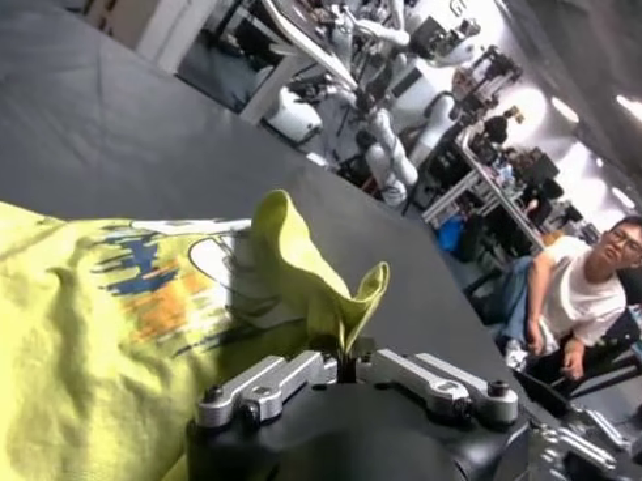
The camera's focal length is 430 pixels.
(1) Give me the range from the camera to the surface at (158, 198). Tell me briefly.
Solution: It's 36.8 centimetres away.
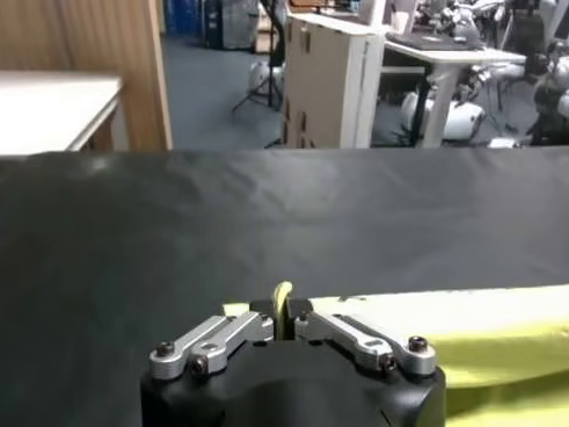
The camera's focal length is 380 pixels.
(2) Give me the range from the camera to the surface at (57, 198). Tell me briefly.
Solution: It's 42.6 centimetres away.
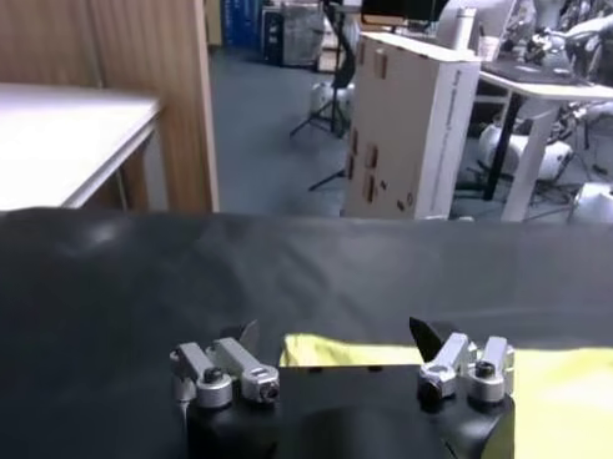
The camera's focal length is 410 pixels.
(3) Give me the range from the camera to the surface at (542, 186). Tell me briefly.
Solution: It's 255.0 centimetres away.
